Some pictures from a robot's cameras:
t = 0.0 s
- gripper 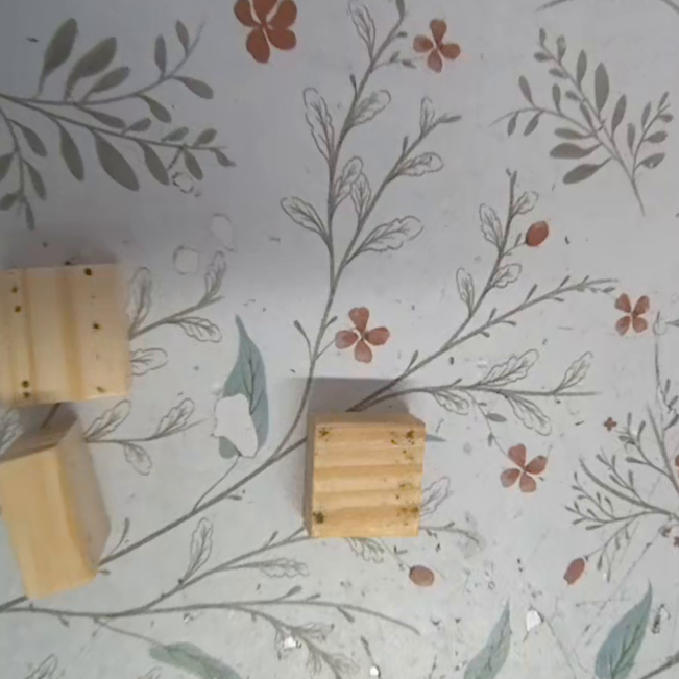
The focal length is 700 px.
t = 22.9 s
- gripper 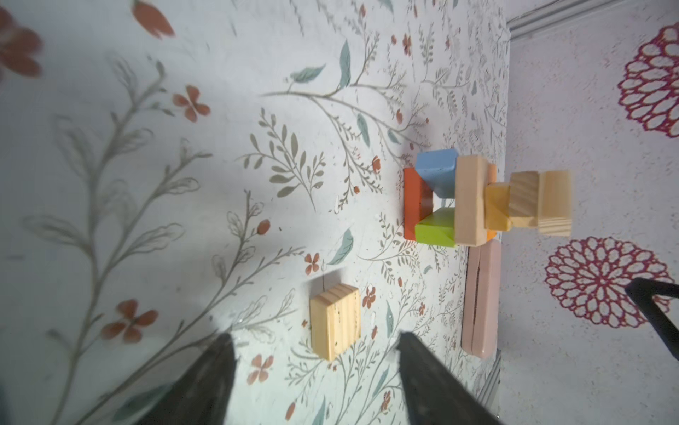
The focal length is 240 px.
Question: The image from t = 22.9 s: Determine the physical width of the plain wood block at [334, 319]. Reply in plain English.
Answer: The plain wood block at [334, 319] is roughly 3.2 centimetres across.

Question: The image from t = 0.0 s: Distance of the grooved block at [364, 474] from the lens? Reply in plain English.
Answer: The range from the camera to the grooved block at [364, 474] is 18.6 centimetres.

